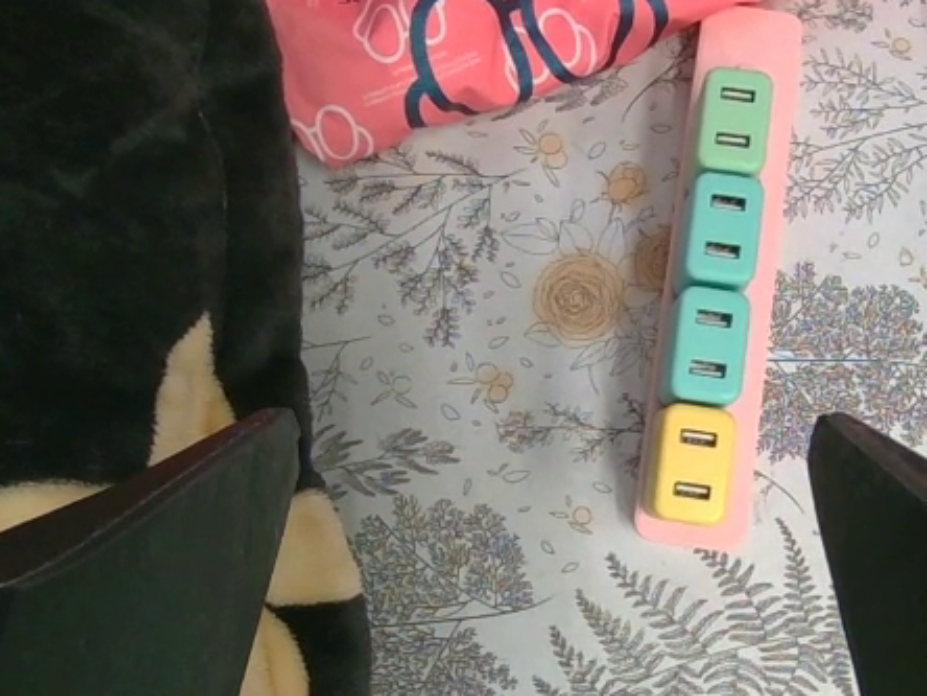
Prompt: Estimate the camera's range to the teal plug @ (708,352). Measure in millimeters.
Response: ~312 millimeters

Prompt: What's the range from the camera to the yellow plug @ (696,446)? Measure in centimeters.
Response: ~31 centimeters

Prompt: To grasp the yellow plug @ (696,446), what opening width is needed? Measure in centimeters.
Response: ~3 centimeters

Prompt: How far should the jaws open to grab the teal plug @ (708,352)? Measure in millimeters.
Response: ~27 millimeters

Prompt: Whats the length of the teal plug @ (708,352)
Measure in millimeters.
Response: ~40 millimeters

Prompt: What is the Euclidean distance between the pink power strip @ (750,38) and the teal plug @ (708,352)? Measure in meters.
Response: ~0.15 meters

